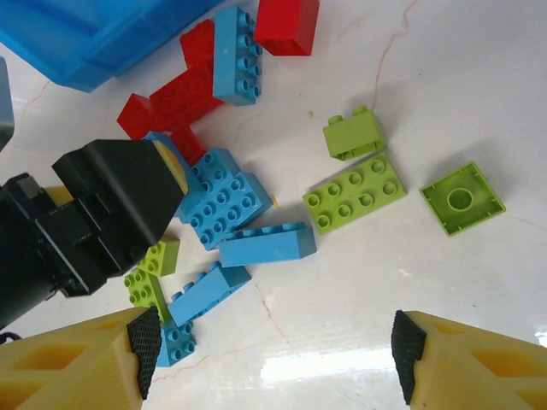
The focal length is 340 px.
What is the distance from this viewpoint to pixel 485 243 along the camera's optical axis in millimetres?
199

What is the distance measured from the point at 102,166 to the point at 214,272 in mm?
116

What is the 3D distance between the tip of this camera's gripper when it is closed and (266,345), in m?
0.19

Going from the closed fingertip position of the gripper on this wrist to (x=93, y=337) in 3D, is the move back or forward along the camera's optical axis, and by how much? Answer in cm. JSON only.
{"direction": "back", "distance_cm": 2.3}

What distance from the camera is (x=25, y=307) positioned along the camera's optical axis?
16.1cm

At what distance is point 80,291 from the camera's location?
0.16 m

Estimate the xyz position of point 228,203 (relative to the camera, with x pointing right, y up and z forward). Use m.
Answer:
(-0.033, 0.001, 0.257)

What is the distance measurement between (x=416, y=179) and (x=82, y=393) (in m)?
0.21

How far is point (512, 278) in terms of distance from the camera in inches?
7.59

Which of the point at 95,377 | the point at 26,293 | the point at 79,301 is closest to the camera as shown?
the point at 95,377

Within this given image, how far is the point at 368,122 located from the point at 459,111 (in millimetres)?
58

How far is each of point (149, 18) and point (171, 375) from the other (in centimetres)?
30.8

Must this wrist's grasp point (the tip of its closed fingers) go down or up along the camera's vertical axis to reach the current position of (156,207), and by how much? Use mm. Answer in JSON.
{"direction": "up", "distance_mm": 33}

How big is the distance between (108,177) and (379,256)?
0.17 meters

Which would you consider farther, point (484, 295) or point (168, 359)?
point (168, 359)

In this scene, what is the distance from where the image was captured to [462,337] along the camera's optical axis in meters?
0.07

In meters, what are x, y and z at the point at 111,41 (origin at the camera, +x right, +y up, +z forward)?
(-0.128, 0.131, 0.265)

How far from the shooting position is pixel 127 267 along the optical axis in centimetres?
16.6

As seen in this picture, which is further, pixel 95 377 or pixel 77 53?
pixel 77 53

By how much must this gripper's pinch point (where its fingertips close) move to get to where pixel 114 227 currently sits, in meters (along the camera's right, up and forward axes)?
(-0.080, 0.022, 0.074)

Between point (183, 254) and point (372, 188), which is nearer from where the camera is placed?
point (372, 188)

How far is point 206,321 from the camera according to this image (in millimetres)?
293

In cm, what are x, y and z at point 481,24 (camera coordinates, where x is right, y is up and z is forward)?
(12.4, 10.7, 19.7)

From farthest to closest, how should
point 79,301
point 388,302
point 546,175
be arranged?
point 79,301 → point 388,302 → point 546,175

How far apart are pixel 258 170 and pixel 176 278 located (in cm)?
12.9

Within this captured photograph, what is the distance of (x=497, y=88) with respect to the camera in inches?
7.65

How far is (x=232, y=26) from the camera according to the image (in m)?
0.24
